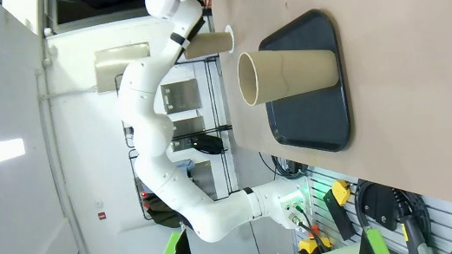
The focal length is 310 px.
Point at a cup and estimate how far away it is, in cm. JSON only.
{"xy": [271, 76], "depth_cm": 45.7}
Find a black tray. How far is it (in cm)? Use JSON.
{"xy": [312, 120], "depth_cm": 64.4}
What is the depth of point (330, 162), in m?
0.616
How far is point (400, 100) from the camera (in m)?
0.410
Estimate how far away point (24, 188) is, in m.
2.497
